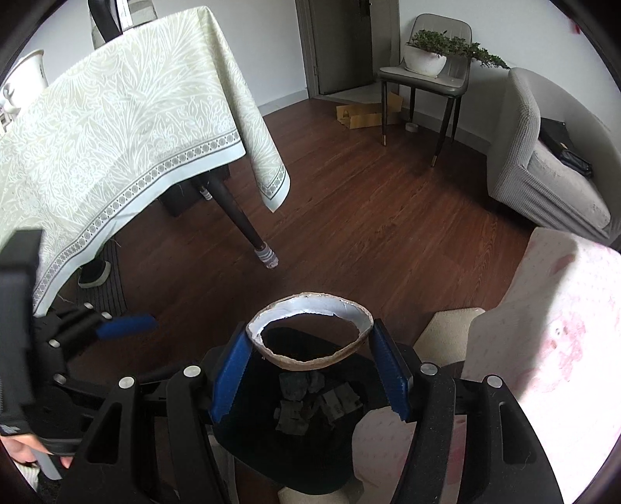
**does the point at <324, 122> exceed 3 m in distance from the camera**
No

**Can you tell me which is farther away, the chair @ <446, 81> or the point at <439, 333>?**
The chair @ <446, 81>

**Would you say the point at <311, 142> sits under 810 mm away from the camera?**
No

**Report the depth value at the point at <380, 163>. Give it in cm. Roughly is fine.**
104 cm

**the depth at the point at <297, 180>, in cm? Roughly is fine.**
102 cm

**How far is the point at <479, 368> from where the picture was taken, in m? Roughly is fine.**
0.12 m

